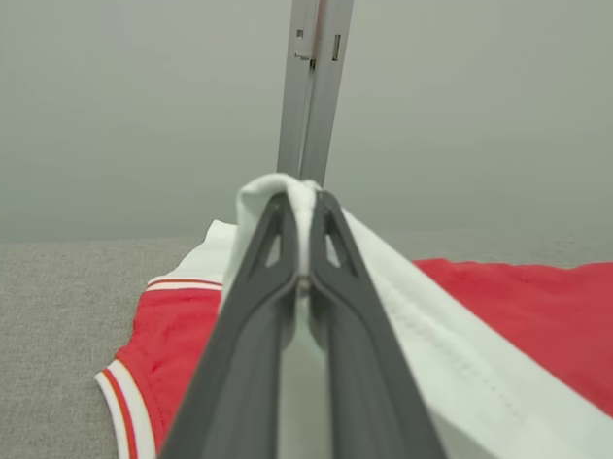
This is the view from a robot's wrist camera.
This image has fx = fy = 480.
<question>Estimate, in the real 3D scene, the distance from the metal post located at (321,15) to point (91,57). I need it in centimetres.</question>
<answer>29.6</answer>
